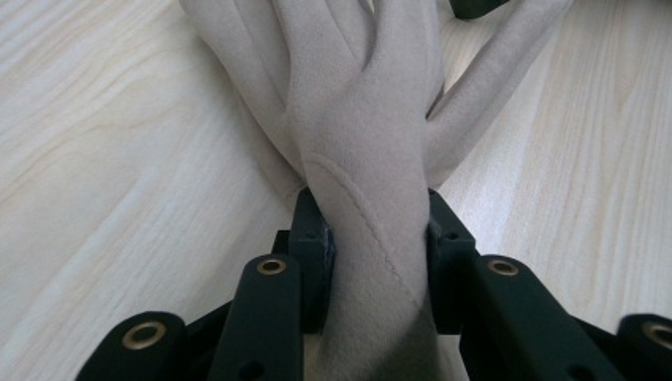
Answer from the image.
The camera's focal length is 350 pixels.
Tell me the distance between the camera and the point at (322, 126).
3.5 inches
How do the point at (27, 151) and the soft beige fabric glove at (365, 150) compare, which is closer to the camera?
The soft beige fabric glove at (365, 150)
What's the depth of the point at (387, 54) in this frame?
3.7 inches
